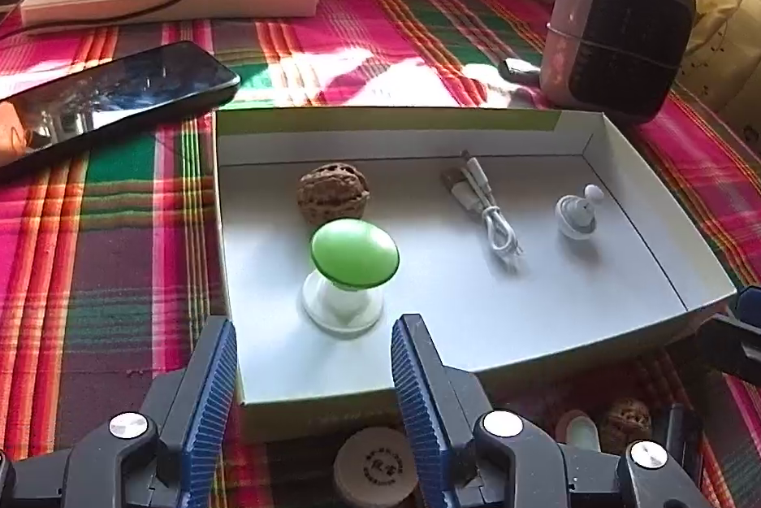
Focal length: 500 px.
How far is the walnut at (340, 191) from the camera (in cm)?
21.8
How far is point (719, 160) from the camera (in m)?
0.34
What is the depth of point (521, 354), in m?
0.19
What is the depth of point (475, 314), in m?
0.20
